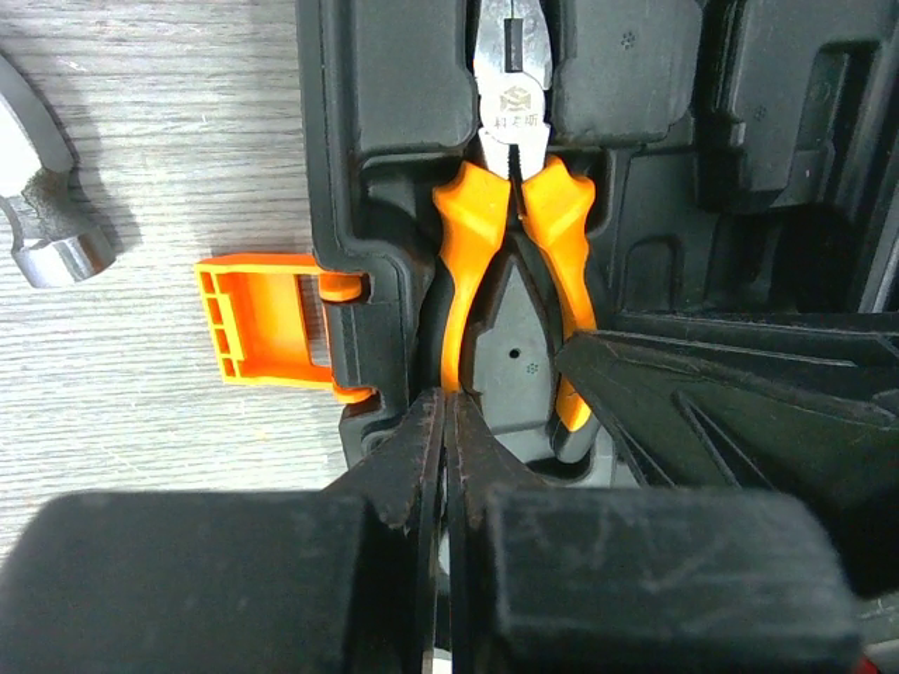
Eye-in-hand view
1. Relative to the black case at (732, 125), is steering to the left a move away from or toward it?
a. toward
b. away from
b
2. Because of the black case at (732, 125), which side of the frame is the risky lane, right or left?
a. left
b. right
b
